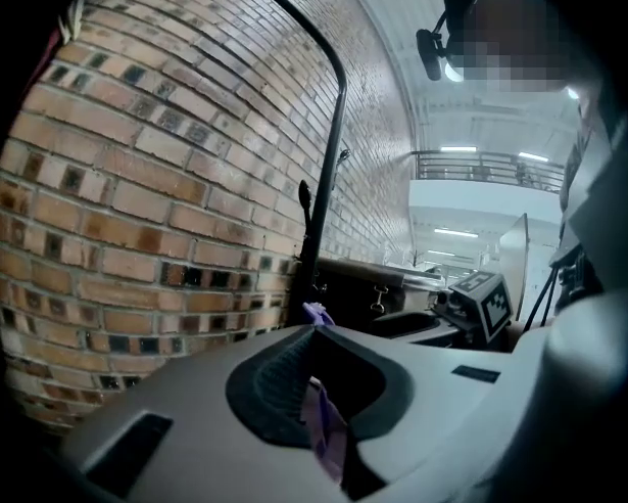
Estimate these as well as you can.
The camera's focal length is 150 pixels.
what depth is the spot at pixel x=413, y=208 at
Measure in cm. About 288.6 cm.
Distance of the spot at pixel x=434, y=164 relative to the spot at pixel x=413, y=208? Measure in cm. The distance is about 138.6 cm.
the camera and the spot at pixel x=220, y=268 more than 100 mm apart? Yes.
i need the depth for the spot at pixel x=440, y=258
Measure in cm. Approximately 433.0 cm.
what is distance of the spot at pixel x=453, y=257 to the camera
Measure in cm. 413.4 cm.
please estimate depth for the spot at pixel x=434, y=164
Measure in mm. Depth: 2815 mm.
